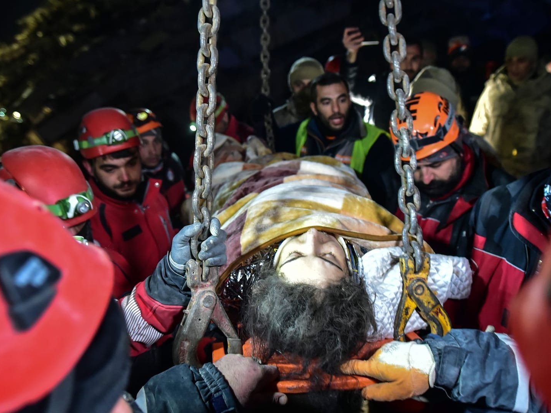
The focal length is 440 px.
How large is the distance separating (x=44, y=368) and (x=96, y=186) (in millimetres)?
3235

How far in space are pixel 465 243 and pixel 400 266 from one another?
1.06m

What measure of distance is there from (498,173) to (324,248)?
186 centimetres

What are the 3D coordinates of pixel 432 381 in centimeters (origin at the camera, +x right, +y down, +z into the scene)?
(69, 77, 192)

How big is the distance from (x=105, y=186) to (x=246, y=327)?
2.07 meters

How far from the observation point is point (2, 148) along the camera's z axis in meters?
7.14

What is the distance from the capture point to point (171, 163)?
520 centimetres

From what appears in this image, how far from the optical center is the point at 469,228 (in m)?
3.06

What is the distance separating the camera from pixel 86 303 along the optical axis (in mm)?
1076

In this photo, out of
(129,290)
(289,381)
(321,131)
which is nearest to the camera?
(289,381)

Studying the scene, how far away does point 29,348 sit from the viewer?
3.19 ft

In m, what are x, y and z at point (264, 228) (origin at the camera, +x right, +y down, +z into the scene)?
(-0.07, 0.14, 2.90)

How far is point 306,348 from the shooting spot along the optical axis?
2.30m

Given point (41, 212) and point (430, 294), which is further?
point (430, 294)

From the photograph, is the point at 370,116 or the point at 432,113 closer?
the point at 432,113

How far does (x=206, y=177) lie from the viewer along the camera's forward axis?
199cm

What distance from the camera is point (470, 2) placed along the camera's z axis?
35.6 feet

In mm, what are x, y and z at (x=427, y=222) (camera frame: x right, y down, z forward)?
(1198, 128, 3430)

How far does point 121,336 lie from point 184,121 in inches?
303

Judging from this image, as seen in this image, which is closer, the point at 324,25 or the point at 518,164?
the point at 518,164

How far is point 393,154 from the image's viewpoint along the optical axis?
4584 mm

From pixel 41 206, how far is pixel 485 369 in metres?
1.77

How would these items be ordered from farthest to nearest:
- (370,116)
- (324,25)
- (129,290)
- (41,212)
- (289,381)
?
(324,25)
(370,116)
(129,290)
(289,381)
(41,212)
